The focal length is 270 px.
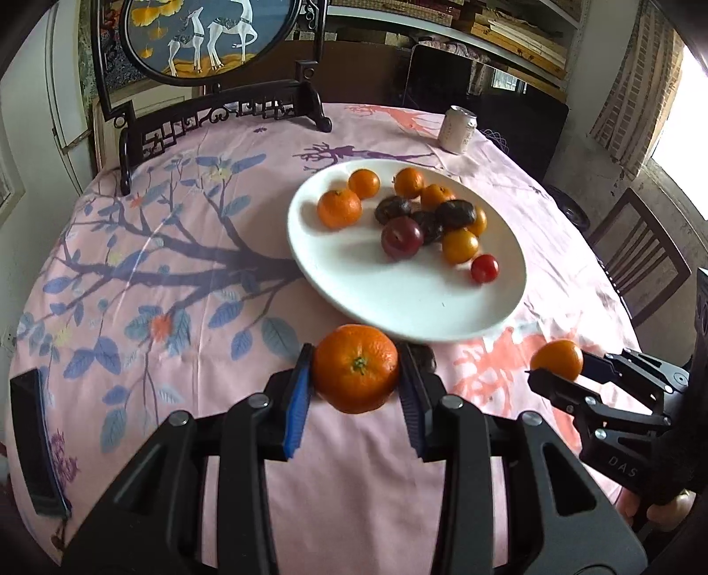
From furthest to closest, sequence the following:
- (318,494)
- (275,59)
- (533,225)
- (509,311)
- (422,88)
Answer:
(422,88) → (275,59) → (533,225) → (509,311) → (318,494)

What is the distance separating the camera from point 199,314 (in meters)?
0.20

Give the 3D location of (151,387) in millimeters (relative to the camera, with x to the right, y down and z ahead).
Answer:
(-160, 84, 158)

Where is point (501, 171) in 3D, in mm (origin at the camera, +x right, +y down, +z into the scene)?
(288, -214, 446)

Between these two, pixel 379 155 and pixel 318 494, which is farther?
pixel 379 155

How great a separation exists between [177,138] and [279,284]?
41.8 cm

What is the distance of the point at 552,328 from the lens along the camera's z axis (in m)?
0.24

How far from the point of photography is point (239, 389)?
6.91 inches

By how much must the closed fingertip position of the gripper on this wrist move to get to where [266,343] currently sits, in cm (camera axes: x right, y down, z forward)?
(-6.8, 1.5, 7.1)

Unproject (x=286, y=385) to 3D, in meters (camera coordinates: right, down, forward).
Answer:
(-0.022, 0.035, 0.085)

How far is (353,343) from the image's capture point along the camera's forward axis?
109 millimetres

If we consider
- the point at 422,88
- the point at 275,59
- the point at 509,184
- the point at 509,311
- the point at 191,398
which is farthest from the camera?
the point at 422,88

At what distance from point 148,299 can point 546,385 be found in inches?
12.96

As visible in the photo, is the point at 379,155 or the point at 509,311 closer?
the point at 509,311

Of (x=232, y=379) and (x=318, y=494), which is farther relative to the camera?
(x=232, y=379)

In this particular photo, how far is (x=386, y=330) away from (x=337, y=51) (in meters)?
1.15

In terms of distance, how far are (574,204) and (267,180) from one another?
1629mm

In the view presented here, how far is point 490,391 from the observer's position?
19.9 cm

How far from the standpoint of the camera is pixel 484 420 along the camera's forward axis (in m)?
0.06

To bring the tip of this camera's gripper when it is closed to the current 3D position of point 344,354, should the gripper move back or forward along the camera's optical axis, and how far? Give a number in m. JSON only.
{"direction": "back", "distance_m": 0.025}

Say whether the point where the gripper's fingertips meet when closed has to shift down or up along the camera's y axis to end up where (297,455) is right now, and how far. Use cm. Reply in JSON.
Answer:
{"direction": "down", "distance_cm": 8.4}

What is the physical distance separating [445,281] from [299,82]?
44.7cm

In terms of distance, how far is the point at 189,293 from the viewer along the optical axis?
0.710ft

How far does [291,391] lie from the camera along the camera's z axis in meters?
0.08

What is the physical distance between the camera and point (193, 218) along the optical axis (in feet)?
0.90

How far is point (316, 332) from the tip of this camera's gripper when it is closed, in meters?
0.09

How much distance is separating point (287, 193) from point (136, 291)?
20.6 cm
